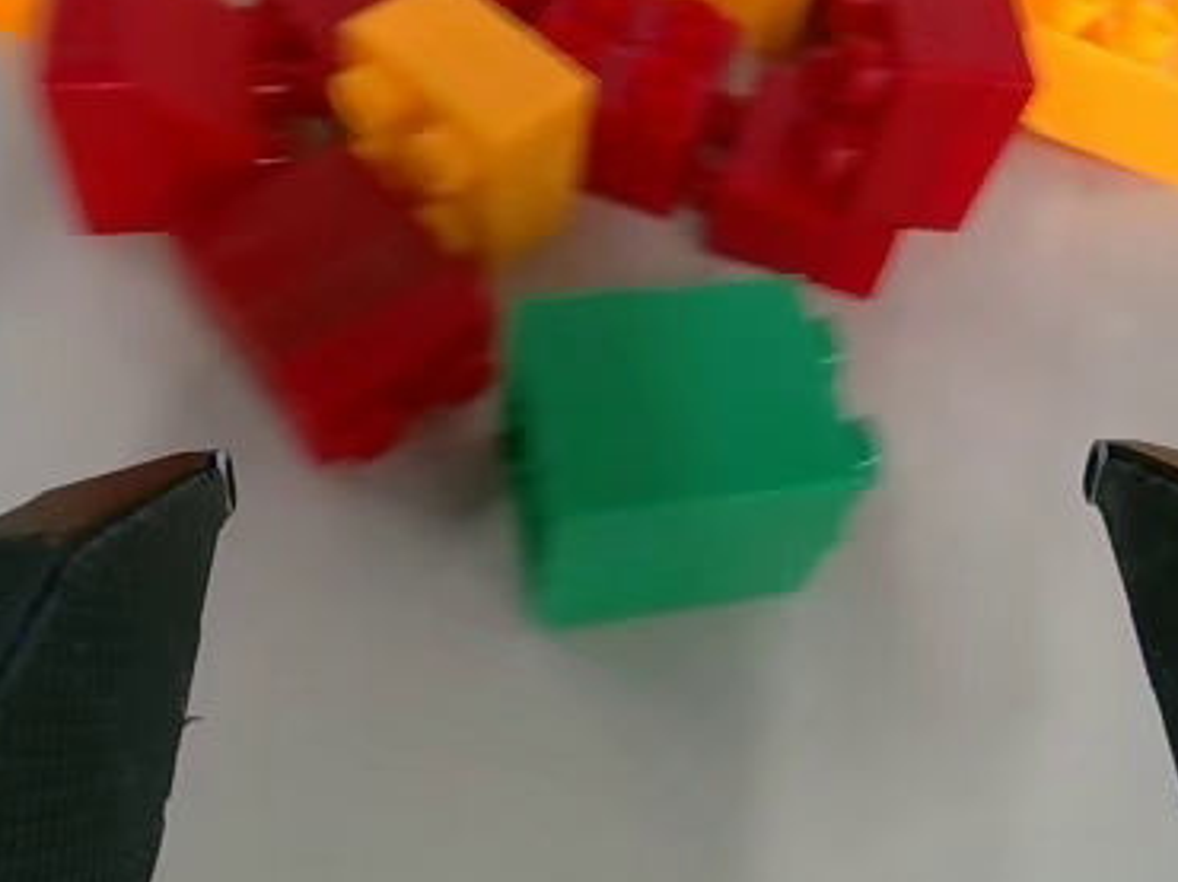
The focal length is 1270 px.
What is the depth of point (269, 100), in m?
0.189
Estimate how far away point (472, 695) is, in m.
0.153
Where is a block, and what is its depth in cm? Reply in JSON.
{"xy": [679, 444], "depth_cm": 14.3}
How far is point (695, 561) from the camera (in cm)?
15.2
